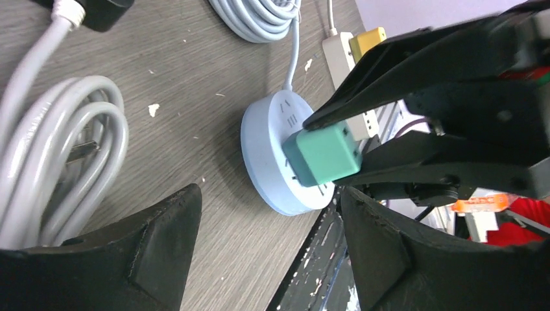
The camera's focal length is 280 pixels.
From the camera's view, is the claim 'the yellow plug seen at 365,40 is not right of the round white socket hub' mistaken? Format: JSON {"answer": "yes"}
Suppose someone rolled the yellow plug seen at 365,40 directly at the round white socket hub. Would it head toward the left or right of the photo? Format: JSON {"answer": "left"}
With equal real widths, which would appear narrower in the image: the round white socket hub or the yellow plug seen at 365,40? Format: JSON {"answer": "the yellow plug"}
